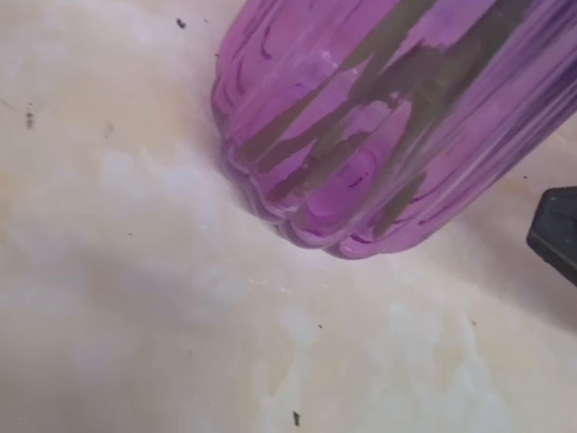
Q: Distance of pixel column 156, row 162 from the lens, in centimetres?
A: ~18.4 cm
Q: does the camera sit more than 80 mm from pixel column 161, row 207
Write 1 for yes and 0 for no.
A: 1
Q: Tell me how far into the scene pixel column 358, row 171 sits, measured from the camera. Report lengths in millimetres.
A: ~159 mm
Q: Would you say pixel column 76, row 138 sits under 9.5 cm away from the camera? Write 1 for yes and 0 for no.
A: 0
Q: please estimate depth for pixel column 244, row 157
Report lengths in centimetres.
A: ~17.2 cm
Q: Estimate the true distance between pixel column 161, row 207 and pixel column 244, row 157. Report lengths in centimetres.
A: ~3.5 cm
